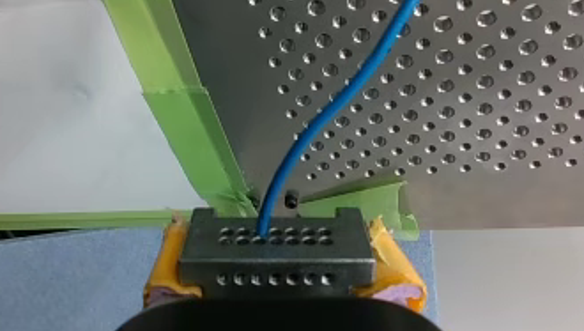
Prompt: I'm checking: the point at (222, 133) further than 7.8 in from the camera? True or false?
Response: True

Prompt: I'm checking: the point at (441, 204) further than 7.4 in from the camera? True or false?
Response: True

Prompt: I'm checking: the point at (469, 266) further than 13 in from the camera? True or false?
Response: True

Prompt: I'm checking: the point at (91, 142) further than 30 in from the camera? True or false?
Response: False

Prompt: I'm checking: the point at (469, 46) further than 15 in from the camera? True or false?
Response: False

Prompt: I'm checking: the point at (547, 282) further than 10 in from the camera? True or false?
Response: True

